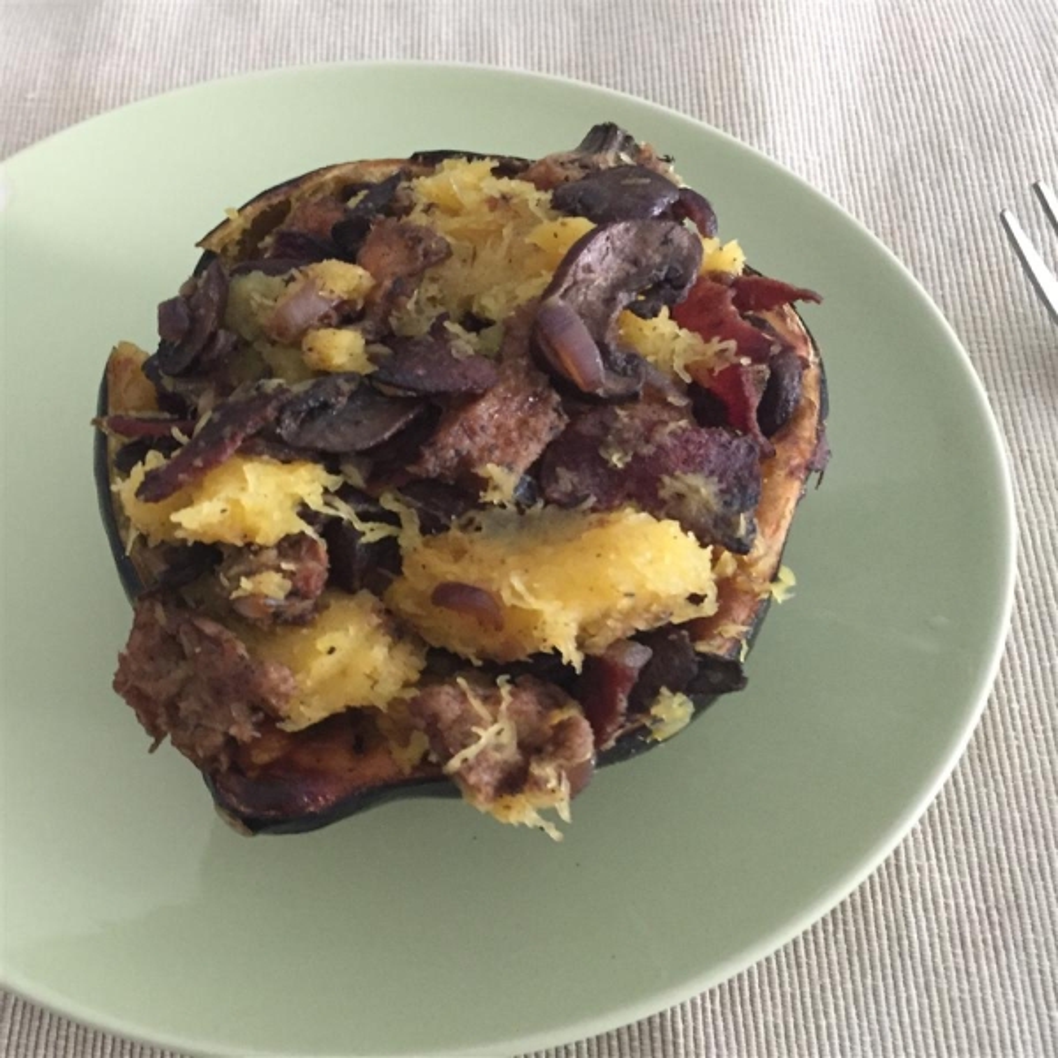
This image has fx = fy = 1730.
Relative to the camera, the stuffed acorn squash half at <450, 480> sits at a depth of 29.8 centimeters.
The scene depth at the spot at pixel <953, 439> is 37.6 centimeters.
The browned mushroom at <603, 297> appears at a camera distance of 30.4 centimeters.
Between the spot at pixel <254, 231> and the spot at pixel <722, 505>, the greater distance from the camera belongs to the spot at pixel <254, 231>.
The spot at pixel <462, 240> is at a depth of 32.5 centimeters.
